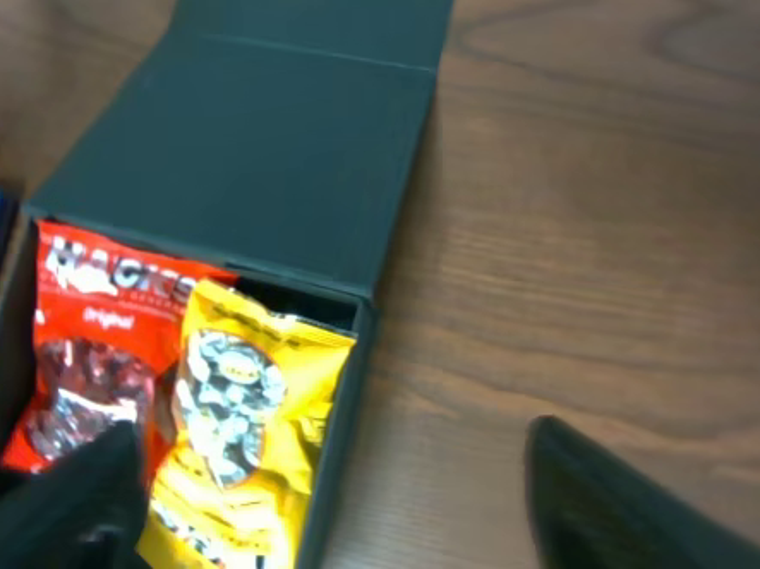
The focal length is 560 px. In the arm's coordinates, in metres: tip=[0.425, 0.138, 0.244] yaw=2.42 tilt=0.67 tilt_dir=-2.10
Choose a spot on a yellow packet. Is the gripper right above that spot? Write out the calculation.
Yellow packet: at (241, 415)
Where the gripper would land: (392, 406)
Gap right in the image ~ -0.074 m
Gap up in the image ~ -0.002 m
Image right, in the arm's axes = (cos(yaw), sin(yaw)) = (cos(2.42), sin(2.42)) = (-0.751, 0.661)
Image up, in the arm's axes = (-sin(yaw), cos(yaw)) = (-0.661, -0.751)
Move = gap right * image right + gap up * image up = -0.074 * (-0.751, 0.661) + (-0.002) * (-0.661, -0.751) = (0.057, -0.047) m
Goal = tip + move = (0.425, 0.138) + (0.057, -0.047) = (0.482, 0.091) m
Length of the move = sqrt(0.057**2 + (-0.047)**2) = 0.074 m
Lined up (within 0.02 m)? 0.074 >= 0.02, so no
